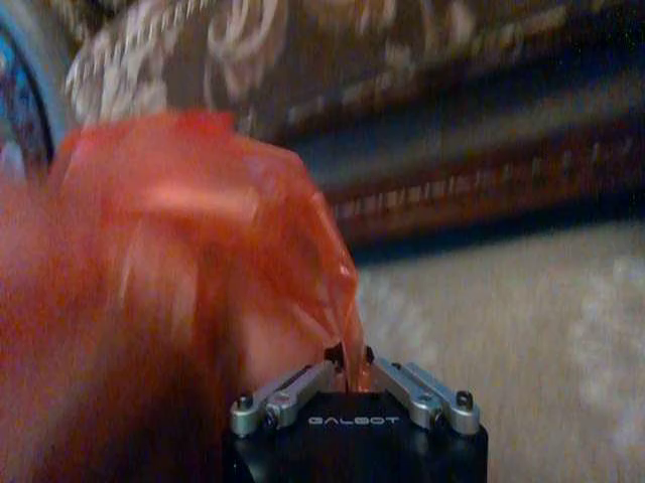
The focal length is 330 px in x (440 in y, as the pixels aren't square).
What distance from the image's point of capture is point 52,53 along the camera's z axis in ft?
2.05

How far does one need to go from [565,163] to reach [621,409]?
0.28m

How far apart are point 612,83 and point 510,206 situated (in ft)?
0.59

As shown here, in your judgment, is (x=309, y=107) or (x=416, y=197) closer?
(x=309, y=107)

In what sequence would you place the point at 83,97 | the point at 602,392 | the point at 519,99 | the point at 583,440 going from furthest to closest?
1. the point at 83,97
2. the point at 519,99
3. the point at 602,392
4. the point at 583,440

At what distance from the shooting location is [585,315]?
44.4 centimetres

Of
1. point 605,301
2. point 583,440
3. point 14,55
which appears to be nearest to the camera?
point 583,440

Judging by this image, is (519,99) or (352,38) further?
(519,99)

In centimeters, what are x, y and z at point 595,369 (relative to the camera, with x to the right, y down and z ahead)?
(31.3, 10.6, 38.1)

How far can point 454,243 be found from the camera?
666mm

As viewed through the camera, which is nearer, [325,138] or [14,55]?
[325,138]

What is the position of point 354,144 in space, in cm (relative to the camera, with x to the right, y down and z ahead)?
(4.7, -13.5, 56.6)

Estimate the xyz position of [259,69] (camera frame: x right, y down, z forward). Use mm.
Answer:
(-98, -195, 473)

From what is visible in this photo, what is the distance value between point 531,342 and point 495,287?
113mm

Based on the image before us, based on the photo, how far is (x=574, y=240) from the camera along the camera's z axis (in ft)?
1.87

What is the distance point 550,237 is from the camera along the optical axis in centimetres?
59.1

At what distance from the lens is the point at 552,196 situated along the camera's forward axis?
51.0 centimetres

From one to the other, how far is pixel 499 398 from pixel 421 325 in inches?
5.81

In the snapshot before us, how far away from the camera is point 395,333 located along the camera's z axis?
52.1 centimetres

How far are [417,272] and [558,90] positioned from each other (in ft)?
1.01

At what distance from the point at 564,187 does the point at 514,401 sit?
283mm

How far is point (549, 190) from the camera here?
20.07 inches

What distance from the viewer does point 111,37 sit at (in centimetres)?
53.6
